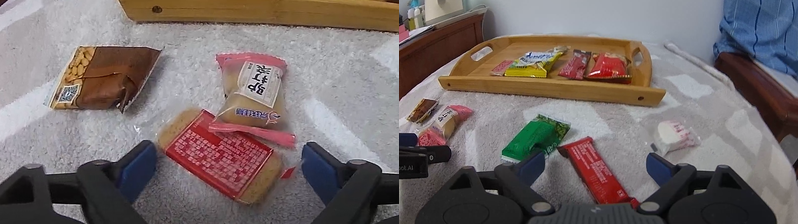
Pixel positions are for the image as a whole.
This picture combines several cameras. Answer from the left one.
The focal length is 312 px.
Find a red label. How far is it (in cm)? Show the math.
Location: (220, 156)
Endpoints: (183, 129), (255, 176)
Size in pixels = √((255 − 183)² + (176 − 129)²) = 86 px
True size ≈ 4.6 cm
Depth = focal length × true size ÷ size in pixels = 312 × 4.6 ÷ 86 = 16.7 cm
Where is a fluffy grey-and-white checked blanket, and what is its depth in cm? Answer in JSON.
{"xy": [25, 42], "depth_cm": 24.0}
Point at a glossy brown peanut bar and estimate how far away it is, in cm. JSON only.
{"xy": [105, 82], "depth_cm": 17.9}
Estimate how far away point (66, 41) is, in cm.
23.4
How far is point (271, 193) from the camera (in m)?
0.150
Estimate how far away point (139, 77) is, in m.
0.185
